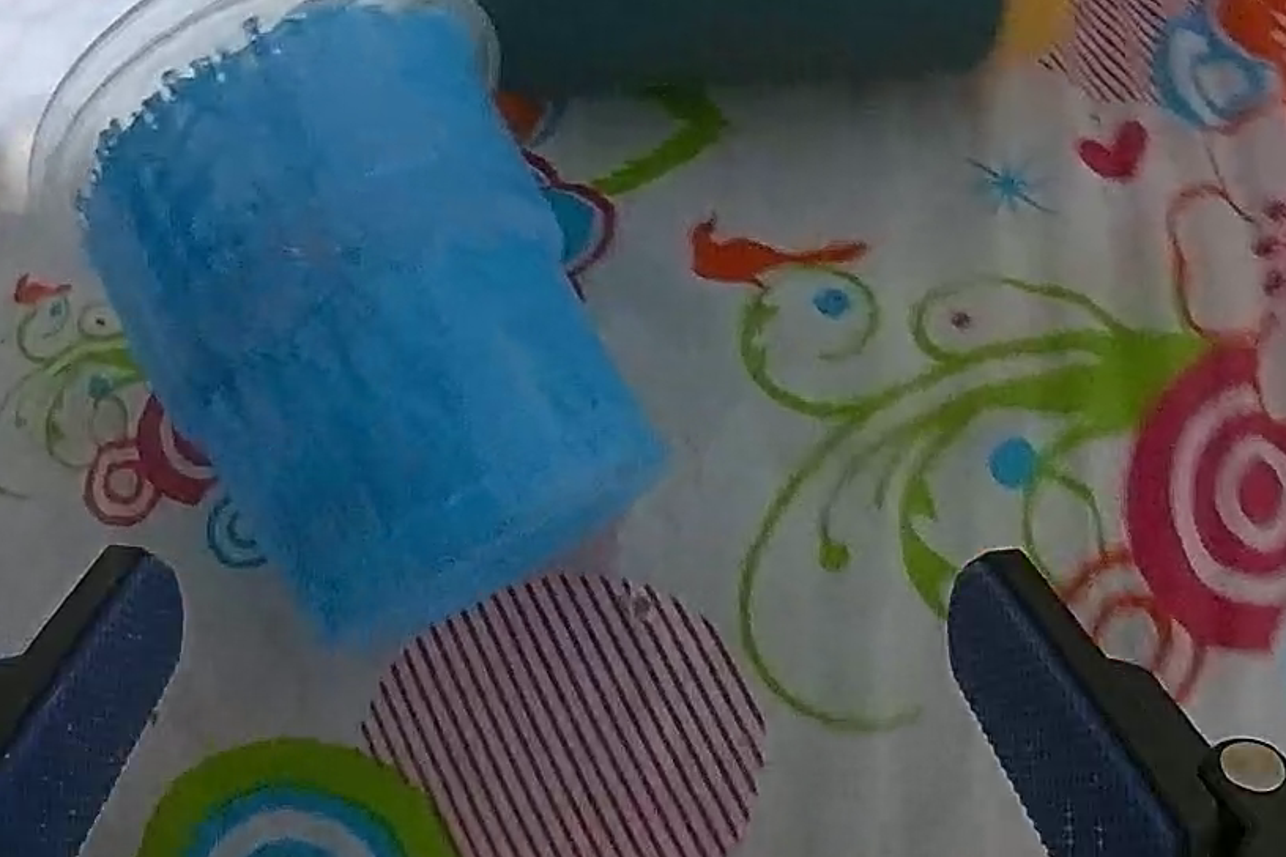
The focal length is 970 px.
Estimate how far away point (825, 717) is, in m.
0.133
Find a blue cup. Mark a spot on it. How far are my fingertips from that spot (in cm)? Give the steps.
Where the fingertips would meet: pixel (571, 554), depth ≈ 12.9 cm
Blue cup: pixel (366, 312), depth ≈ 10.9 cm
Ahead = object depth - fingertip depth = 10.9 - 12.9 = -2.0 cm
Right of the fingertips ≈ -2.3 cm
Down from the fingertips ≈ -3.4 cm
Total distance = √(ahead² + right² + down²) = √((-2.0)² + (-2.3)² + (-3.4)²) = 4.6 cm
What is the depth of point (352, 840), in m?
0.132
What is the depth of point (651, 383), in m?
0.163
